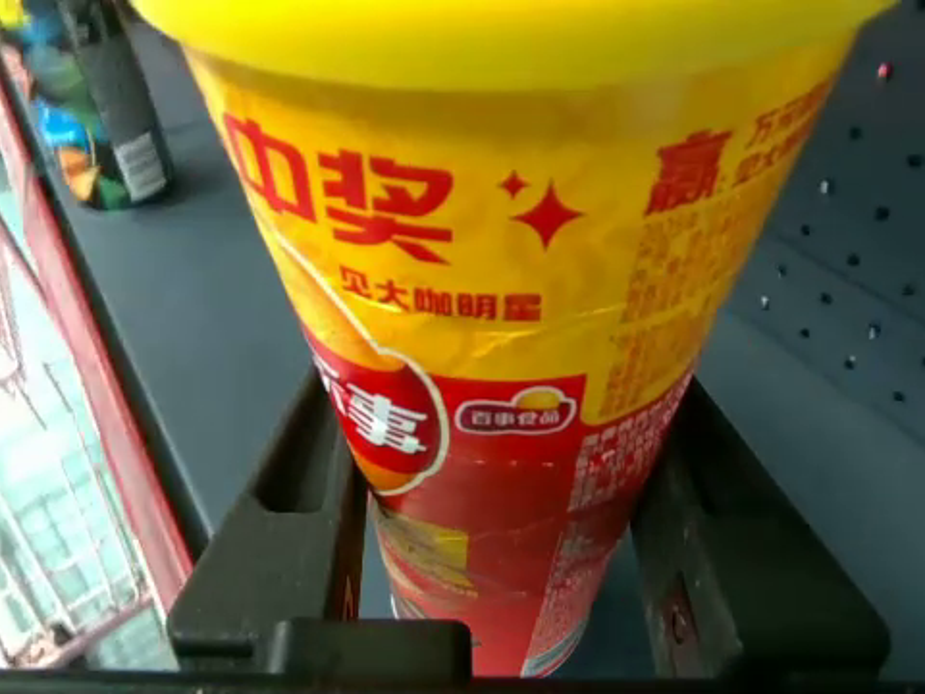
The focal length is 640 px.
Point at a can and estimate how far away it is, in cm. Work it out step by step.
Position in the image: (64, 41)
Endpoints: (30, 114), (142, 72)
Apparent span = √((142 - 30)² + (114 - 72)²) = 120 px
Physical span ≈ 6.5 cm
Distance = focal length × physical span / apparent span = 640 × 6.5 / 120 = 34.7 cm
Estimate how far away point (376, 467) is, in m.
0.087
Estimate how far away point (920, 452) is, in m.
0.284
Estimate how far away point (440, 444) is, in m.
0.076
